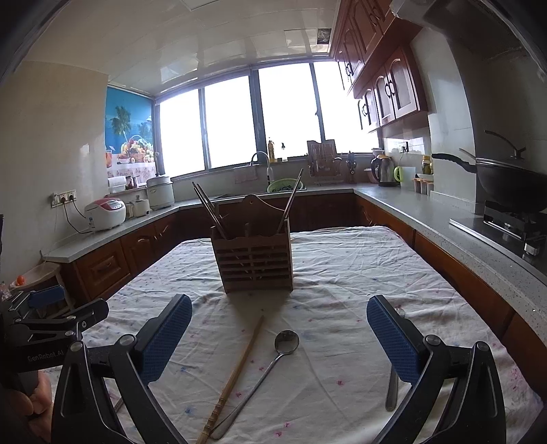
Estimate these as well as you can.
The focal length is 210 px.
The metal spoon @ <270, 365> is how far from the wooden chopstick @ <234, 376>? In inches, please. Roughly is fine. 2 in
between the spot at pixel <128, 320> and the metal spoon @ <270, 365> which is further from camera the spot at pixel <128, 320>
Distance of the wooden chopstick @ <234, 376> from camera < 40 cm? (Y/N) Y
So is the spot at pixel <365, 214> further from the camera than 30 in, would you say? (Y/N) Y
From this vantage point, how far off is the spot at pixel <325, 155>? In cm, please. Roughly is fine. 174 cm
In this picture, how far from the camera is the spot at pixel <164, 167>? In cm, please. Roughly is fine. 229 cm
